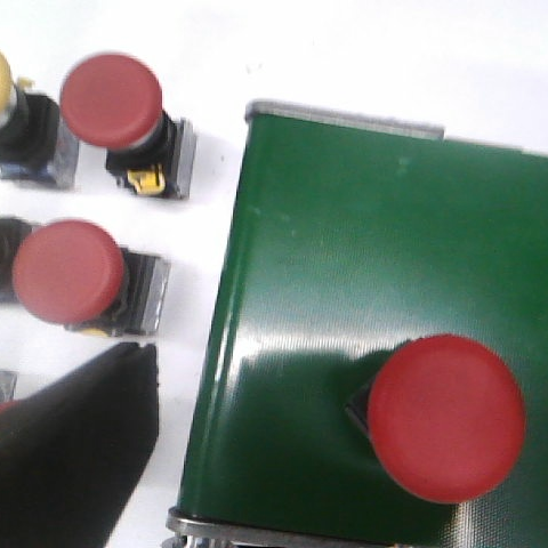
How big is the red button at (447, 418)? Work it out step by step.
Physical size ≈ 3.9 cm
Endpoints: (371, 437), (522, 400)
Size in pixels = √((522 − 371)² + (437 − 400)²) = 155 px
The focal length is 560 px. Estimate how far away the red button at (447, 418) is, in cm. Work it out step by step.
Distance = focal length × physical size ÷ size in pixels = 560 × 3.9 ÷ 155 = 14.1 cm
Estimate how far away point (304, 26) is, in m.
0.308
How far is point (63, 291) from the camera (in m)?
0.202
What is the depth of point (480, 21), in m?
0.315
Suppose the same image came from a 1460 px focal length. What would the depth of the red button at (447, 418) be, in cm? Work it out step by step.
Distance = focal length × physical size ÷ size in pixels = 1460 × 3.9 ÷ 155 = 36.7 cm
